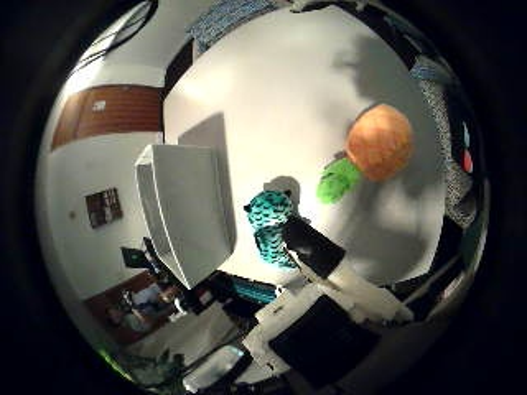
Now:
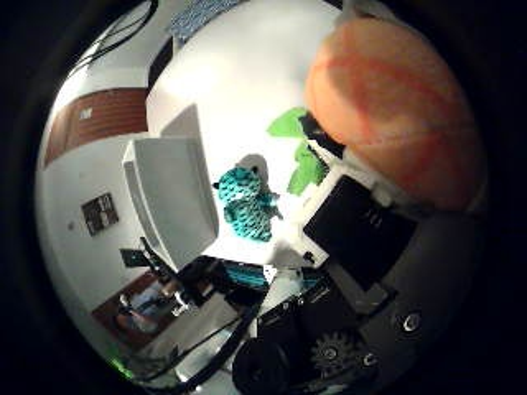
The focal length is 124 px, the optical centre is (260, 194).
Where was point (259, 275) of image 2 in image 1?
[269, 293]
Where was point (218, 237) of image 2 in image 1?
[233, 253]
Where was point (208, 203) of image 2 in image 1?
[227, 217]
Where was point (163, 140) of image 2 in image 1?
[184, 148]
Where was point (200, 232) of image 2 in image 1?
[216, 249]
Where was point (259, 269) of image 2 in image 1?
[271, 287]
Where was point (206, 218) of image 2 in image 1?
[224, 233]
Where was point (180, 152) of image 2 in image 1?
[203, 162]
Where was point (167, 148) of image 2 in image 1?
[188, 157]
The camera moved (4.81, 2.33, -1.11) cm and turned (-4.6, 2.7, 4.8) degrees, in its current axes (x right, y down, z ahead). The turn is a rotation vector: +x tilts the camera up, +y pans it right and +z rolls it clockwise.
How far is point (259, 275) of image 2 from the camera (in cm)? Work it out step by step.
Match in image 1: (269, 293)
Lens distortion: too large to triangulate
Depth by eye ~ 42.6 cm
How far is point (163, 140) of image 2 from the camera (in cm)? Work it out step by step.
Match in image 1: (184, 148)
Lens distortion: too large to triangulate
Depth by eye ~ 22.4 cm
